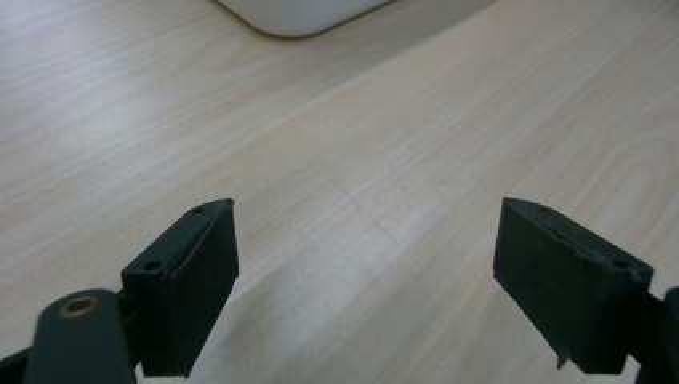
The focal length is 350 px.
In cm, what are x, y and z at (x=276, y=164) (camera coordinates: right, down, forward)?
(-2.7, -1.2, 15.1)

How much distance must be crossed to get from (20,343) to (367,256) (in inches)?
4.27

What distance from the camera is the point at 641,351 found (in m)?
0.06

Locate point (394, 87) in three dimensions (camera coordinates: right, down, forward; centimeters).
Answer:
(2.9, -5.6, 18.5)

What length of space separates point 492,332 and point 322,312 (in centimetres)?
5.9

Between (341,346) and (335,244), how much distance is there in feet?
0.12

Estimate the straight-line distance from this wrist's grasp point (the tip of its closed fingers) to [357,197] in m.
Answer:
0.03

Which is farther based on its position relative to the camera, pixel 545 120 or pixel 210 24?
pixel 210 24

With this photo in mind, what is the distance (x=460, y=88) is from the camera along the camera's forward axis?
189 mm

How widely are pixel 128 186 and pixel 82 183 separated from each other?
0.02 metres

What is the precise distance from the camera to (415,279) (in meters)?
0.13

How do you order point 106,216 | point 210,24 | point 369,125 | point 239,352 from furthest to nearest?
point 210,24, point 369,125, point 106,216, point 239,352

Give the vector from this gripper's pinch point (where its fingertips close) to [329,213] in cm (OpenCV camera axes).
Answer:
(-1.4, 0.1, 2.5)

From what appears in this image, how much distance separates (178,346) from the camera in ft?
0.22

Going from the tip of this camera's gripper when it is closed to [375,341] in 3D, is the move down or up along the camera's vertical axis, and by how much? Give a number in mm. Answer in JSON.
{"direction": "down", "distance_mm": 42}

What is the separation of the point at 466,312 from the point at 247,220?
8.7cm

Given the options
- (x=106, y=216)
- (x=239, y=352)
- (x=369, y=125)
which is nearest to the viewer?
(x=239, y=352)

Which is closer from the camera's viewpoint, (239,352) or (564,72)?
(239,352)

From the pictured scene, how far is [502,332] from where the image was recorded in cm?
11.9

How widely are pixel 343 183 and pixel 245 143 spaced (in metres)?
0.05

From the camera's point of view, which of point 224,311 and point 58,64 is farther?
point 58,64

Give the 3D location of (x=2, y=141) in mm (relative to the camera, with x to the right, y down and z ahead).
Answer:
(-143, -22, 147)

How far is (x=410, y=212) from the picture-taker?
0.14 meters

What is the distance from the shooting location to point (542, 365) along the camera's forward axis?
115 mm

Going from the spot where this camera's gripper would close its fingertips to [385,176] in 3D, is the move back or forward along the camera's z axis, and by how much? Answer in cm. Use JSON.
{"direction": "forward", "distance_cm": 3.8}

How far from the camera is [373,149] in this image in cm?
16.0

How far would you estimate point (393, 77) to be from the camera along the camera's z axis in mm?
189
